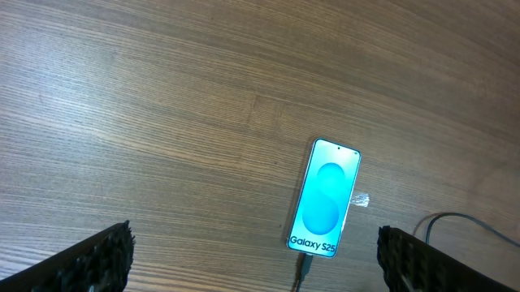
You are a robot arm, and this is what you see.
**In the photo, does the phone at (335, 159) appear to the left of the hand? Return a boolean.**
false

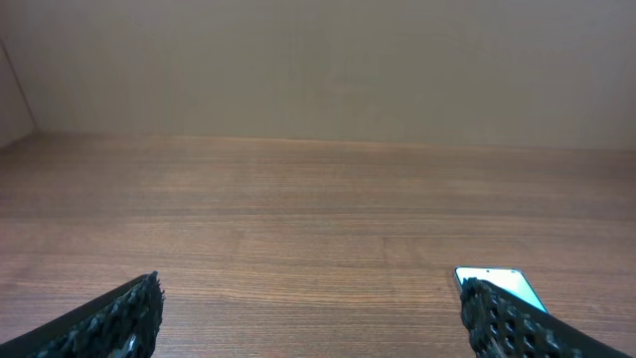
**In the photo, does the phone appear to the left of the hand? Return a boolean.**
false

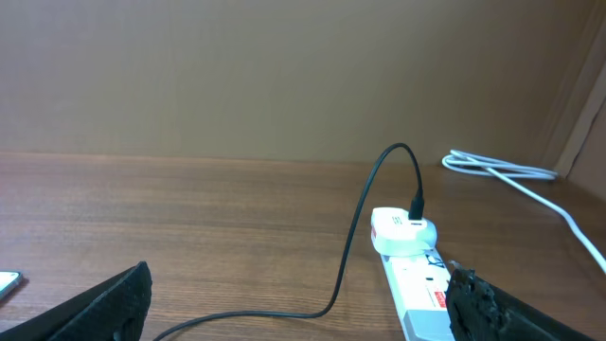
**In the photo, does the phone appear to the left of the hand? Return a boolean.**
true

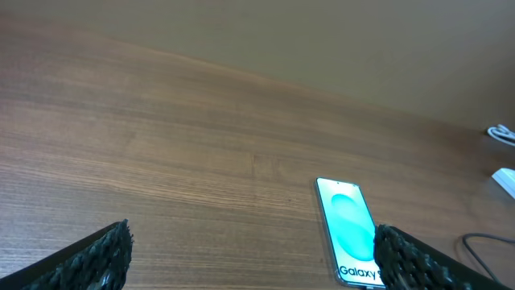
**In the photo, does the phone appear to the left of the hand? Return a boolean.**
false

